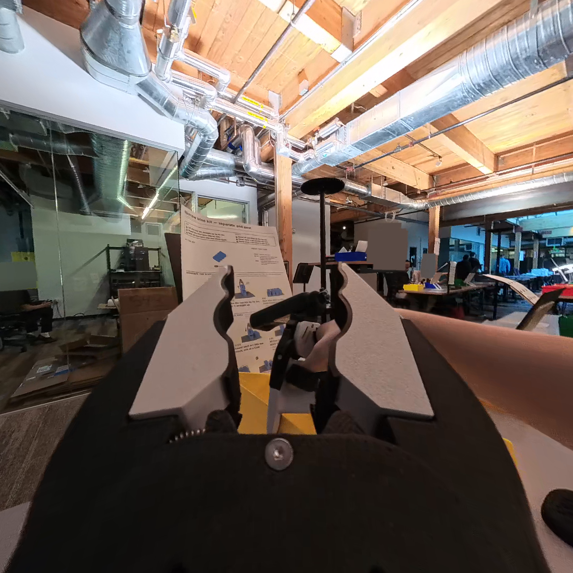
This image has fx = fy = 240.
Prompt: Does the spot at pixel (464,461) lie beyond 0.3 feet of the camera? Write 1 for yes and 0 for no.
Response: 0

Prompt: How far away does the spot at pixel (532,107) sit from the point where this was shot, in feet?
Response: 11.5 feet

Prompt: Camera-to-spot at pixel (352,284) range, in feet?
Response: 0.4 feet

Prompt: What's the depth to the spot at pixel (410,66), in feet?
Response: 9.1 feet

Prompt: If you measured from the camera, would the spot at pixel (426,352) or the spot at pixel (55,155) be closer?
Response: The spot at pixel (426,352)

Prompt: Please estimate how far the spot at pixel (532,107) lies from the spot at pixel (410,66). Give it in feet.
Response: 7.4 feet

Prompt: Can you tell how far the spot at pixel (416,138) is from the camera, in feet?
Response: 13.6 feet

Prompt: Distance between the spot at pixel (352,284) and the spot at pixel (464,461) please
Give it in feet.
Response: 0.2 feet

